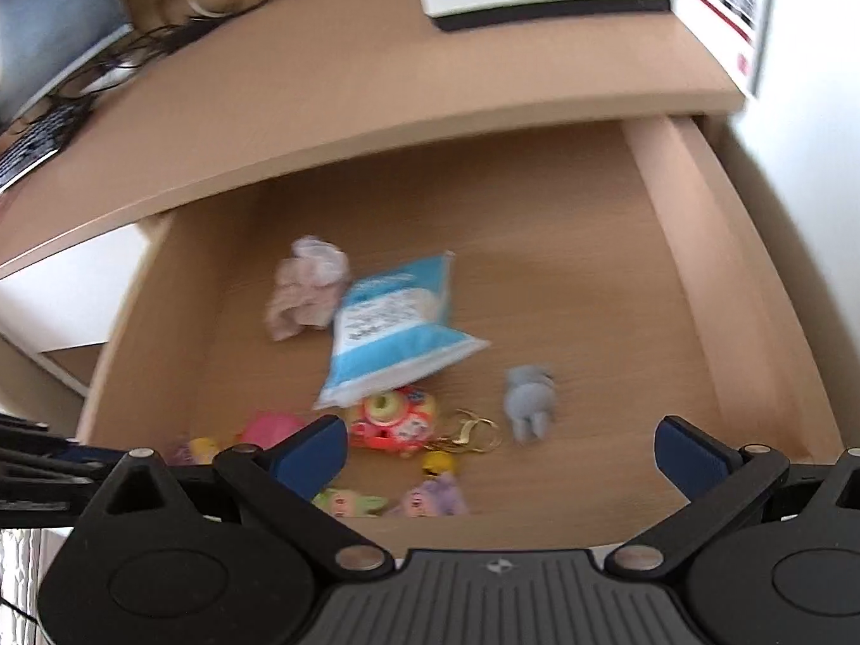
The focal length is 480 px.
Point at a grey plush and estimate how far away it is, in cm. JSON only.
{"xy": [529, 396], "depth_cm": 33.1}
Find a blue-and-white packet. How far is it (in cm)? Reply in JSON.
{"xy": [392, 336], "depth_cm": 34.3}
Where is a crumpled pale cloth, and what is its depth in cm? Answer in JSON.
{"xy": [306, 286], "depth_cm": 40.2}
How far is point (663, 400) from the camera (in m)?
0.34
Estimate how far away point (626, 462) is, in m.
0.32
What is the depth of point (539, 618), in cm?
4.7
